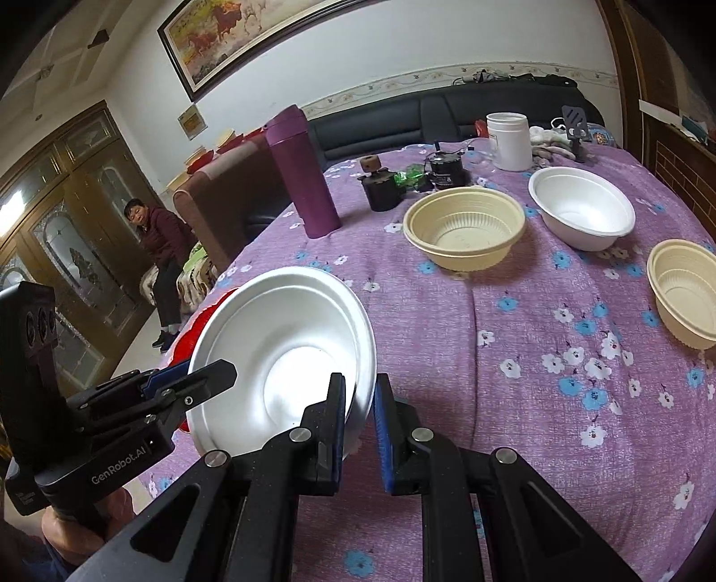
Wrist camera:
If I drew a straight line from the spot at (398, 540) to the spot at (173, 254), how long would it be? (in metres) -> 2.12 metres
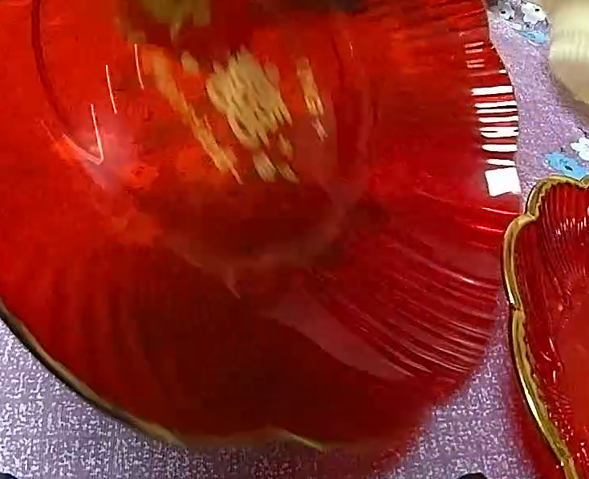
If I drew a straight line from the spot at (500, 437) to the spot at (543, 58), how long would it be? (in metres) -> 0.29 metres
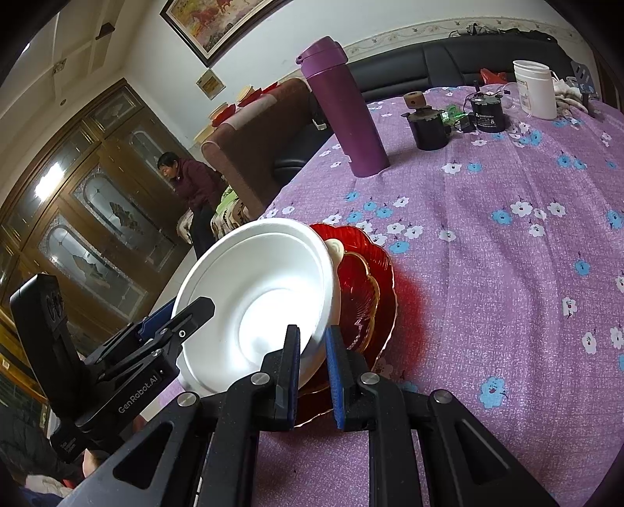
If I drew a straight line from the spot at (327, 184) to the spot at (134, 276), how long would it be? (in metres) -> 2.78 metres
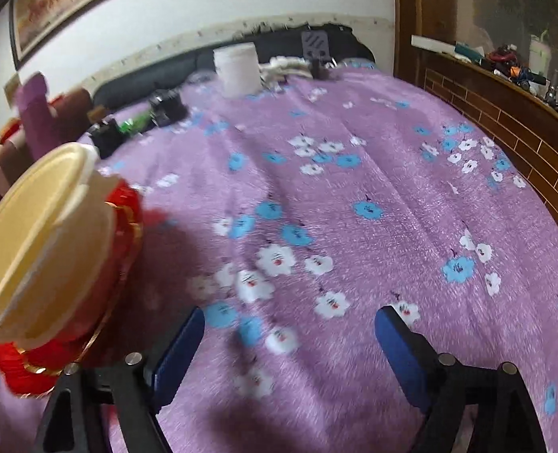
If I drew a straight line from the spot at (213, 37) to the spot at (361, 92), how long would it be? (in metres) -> 1.46 metres
